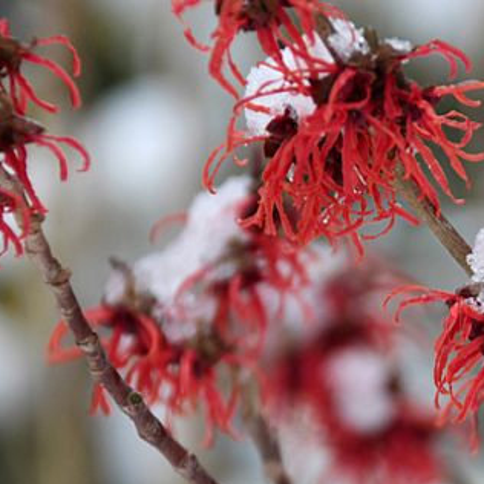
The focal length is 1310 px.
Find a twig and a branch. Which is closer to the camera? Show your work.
Twig: at (267, 444), depth ≈ 18.7 cm
Branch: at (435, 222), depth ≈ 14.9 cm
Depths: 14.9 < 18.7
Closer to the camera: branch
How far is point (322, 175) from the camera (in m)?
0.152
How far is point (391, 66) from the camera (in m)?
0.146
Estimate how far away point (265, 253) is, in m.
0.193
